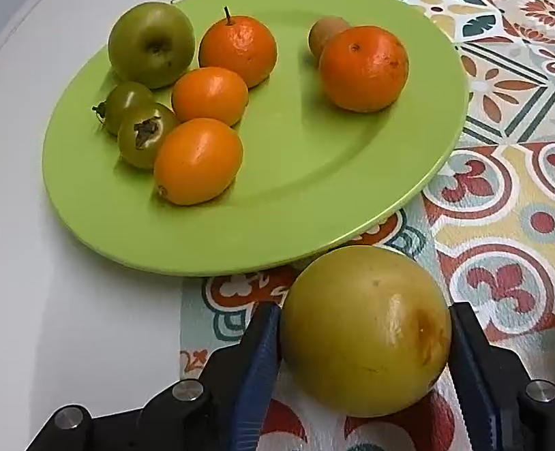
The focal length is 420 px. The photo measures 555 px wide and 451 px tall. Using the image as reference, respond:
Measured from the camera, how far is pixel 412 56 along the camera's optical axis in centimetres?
19.6

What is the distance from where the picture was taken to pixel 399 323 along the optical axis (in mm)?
93

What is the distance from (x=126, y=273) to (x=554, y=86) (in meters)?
0.247

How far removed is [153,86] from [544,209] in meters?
0.206

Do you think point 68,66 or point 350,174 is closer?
point 350,174

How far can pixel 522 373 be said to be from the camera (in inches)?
3.02

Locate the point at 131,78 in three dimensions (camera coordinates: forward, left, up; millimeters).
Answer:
(208, 82, 77)

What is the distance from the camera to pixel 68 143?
197mm

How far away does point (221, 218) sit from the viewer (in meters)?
0.160

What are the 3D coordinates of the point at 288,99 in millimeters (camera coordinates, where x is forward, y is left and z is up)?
(206, -4, 64)

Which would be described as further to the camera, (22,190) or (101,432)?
(22,190)

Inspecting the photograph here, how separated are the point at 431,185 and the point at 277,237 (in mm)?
73

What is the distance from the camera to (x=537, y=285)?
0.451 ft

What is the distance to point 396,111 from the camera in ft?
0.590

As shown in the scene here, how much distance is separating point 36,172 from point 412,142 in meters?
0.207

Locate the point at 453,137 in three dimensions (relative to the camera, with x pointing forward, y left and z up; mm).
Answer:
(155, -70, 35)

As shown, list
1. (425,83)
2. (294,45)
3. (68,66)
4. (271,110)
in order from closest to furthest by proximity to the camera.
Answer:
(425,83) < (271,110) < (294,45) < (68,66)

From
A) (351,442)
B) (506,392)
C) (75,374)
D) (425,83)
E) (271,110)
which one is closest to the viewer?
(506,392)

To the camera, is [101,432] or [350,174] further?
[350,174]

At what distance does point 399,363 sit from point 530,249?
0.304ft

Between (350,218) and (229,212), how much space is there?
0.047 m

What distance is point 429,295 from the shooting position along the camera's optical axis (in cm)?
9.9

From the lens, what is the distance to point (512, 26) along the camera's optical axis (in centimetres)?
23.3
